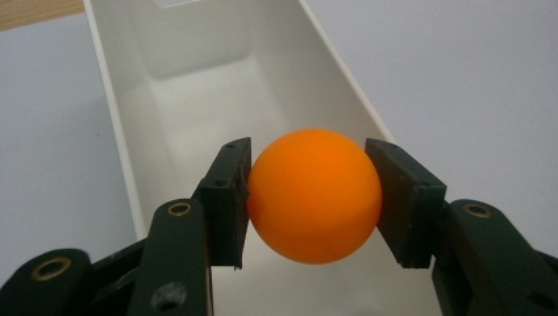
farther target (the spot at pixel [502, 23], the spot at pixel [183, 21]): the spot at pixel [502, 23]
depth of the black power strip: can't see any black power strip
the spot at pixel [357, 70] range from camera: 25 centimeters
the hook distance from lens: can't see any hook
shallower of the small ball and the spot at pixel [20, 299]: the spot at pixel [20, 299]
